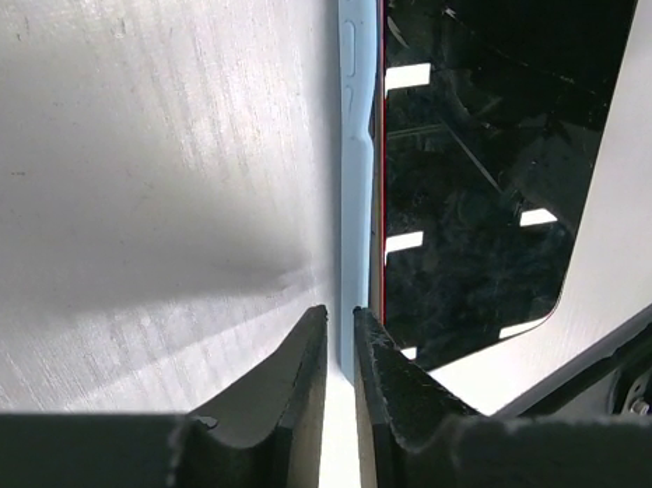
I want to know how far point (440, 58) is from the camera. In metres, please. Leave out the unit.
0.120
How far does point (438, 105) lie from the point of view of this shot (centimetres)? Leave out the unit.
12.6
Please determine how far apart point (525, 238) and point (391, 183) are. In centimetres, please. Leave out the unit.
5.5
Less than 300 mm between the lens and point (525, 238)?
Yes
